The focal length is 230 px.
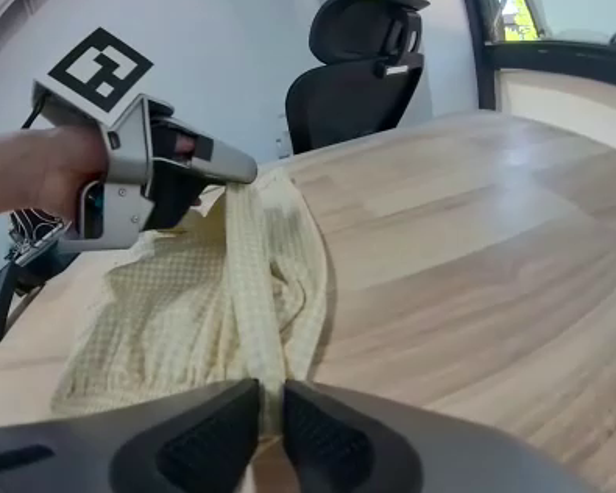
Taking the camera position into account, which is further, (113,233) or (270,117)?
(270,117)

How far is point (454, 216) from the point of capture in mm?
191

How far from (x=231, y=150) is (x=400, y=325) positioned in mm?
191

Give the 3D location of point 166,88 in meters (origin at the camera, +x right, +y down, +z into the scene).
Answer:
(-0.981, -1.184, 1.356)

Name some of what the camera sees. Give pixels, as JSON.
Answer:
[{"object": "pants", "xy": [194, 306]}]

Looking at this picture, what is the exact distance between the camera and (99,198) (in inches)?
5.04

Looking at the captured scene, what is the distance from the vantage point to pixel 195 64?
1.335 metres

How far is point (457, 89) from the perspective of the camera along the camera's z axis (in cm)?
79.0

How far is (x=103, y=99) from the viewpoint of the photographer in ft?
0.327

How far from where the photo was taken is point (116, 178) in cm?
12.5

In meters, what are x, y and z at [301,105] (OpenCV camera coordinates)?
(-0.006, -0.289, 0.449)

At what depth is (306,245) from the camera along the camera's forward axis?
18.1 centimetres

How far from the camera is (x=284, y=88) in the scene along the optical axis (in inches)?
61.48

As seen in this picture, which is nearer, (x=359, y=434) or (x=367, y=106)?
(x=359, y=434)

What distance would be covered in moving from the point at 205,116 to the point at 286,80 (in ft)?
2.127

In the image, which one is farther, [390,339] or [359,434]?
[390,339]

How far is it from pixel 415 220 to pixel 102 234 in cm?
24.7

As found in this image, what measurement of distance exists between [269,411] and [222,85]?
76.10 inches
